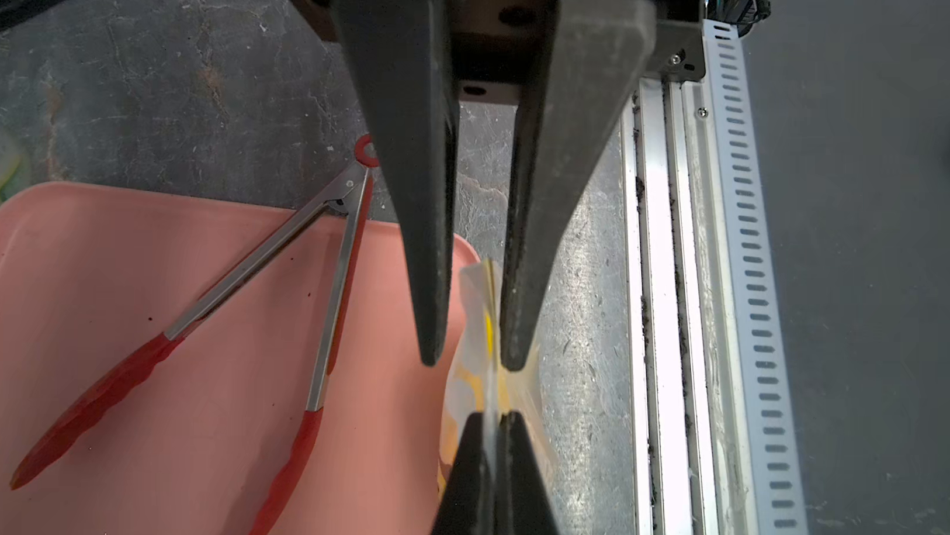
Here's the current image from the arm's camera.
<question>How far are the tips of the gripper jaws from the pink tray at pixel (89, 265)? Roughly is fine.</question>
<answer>299 mm.</answer>
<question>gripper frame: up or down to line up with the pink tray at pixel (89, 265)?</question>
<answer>Down.</answer>
